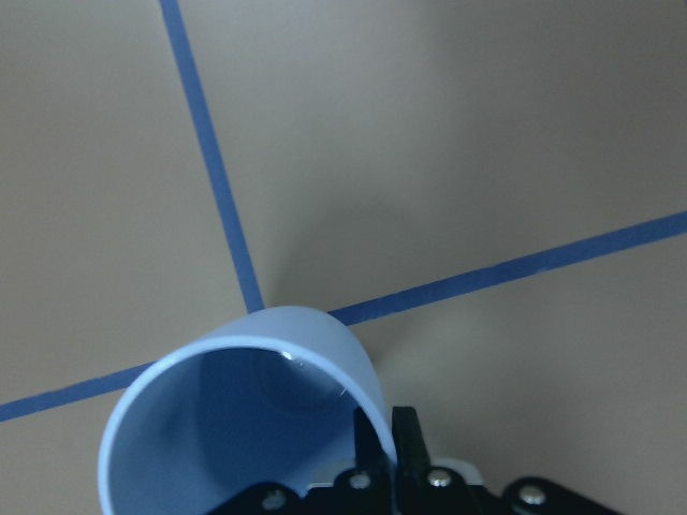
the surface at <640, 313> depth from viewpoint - 9.1 inches
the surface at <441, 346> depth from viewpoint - 9.7 inches
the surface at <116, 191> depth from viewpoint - 10.4 inches
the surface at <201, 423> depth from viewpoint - 7.4 inches
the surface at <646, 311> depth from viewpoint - 9.1 inches
